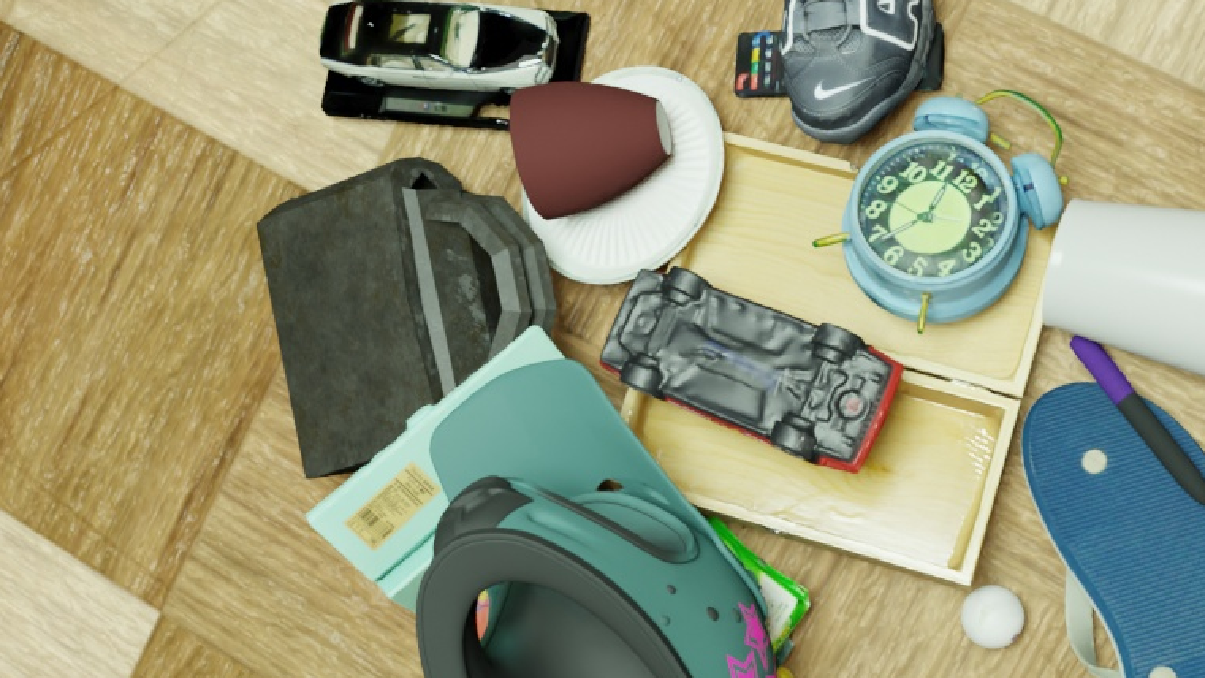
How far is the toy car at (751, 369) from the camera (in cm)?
90.2
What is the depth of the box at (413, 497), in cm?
93.9
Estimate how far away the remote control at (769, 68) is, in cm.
96.6
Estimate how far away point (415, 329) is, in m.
0.93
